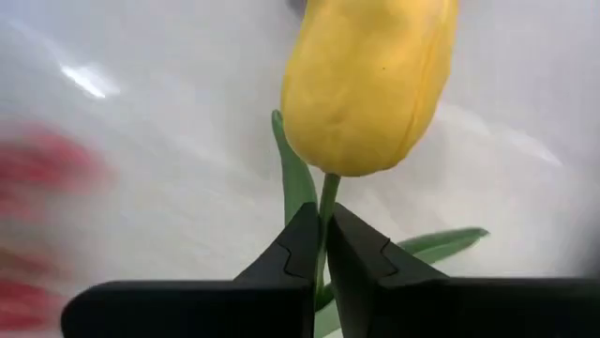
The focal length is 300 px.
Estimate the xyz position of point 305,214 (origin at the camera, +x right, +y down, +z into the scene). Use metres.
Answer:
(0.002, 0.014, 0.092)

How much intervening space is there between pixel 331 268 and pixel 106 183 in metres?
0.172

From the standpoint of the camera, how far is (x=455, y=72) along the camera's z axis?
0.507 feet

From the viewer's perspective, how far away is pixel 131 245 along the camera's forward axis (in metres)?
0.204

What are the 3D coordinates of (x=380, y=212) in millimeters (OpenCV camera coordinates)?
(47, 26, 175)

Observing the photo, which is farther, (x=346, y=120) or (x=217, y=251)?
(x=217, y=251)

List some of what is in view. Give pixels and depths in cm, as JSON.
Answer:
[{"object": "yellow bud flower", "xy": [368, 80], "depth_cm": 7.5}]

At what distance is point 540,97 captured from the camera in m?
0.151

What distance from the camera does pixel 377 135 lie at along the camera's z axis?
0.079m

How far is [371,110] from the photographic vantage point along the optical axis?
7.7cm

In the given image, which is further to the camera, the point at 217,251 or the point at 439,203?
the point at 217,251

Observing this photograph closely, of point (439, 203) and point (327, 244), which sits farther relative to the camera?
point (439, 203)

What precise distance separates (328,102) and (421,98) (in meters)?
0.024

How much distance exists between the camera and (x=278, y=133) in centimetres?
17.4

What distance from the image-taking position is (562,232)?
16.2cm

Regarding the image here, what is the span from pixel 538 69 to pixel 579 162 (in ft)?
0.174

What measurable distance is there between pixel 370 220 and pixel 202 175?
10.5cm

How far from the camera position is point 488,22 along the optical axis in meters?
0.147
